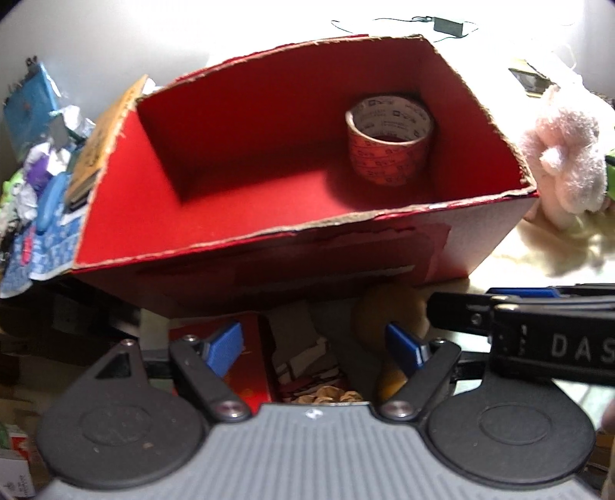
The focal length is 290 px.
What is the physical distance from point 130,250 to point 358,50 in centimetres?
26.6

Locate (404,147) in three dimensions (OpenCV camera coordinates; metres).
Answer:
(0.074, -0.093, 0.225)

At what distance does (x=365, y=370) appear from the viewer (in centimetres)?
21.0

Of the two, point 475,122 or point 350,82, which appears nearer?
point 475,122

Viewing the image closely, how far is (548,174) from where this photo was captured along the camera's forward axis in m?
0.196

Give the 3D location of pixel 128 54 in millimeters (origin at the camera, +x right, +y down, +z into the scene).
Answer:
(-444, -470, 432)

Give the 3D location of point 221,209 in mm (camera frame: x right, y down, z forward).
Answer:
(-104, -49, 293)

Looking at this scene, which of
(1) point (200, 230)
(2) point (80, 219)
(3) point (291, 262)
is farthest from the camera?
(2) point (80, 219)

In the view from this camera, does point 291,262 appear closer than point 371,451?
No

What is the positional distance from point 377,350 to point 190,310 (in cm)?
15.5

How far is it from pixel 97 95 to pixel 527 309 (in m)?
0.879

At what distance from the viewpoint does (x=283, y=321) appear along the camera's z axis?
0.199 meters

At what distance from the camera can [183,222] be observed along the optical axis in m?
0.294

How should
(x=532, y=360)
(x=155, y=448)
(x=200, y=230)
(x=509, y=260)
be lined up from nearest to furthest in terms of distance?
1. (x=155, y=448)
2. (x=532, y=360)
3. (x=509, y=260)
4. (x=200, y=230)

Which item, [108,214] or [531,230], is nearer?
[108,214]

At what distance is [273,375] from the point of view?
0.620ft

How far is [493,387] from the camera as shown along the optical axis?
0.202ft

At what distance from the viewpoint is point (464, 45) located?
1.284ft

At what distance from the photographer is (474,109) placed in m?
0.157

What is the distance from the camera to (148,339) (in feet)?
0.832

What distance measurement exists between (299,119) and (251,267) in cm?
19.3

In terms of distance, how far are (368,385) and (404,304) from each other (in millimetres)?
74

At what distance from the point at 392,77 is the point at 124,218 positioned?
0.917 feet
